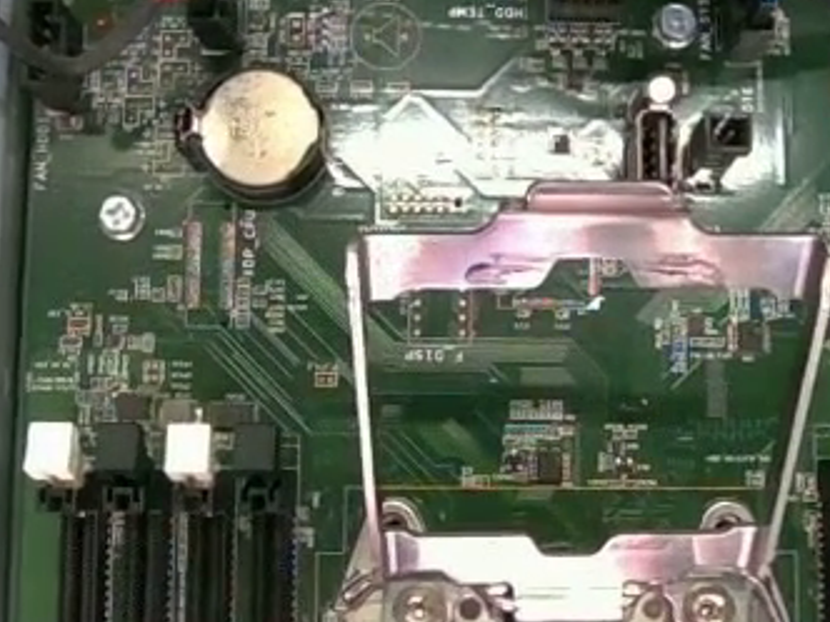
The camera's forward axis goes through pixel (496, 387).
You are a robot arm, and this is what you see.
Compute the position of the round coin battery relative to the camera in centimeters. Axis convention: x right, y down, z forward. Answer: (-4.0, -4.4, 16.5)
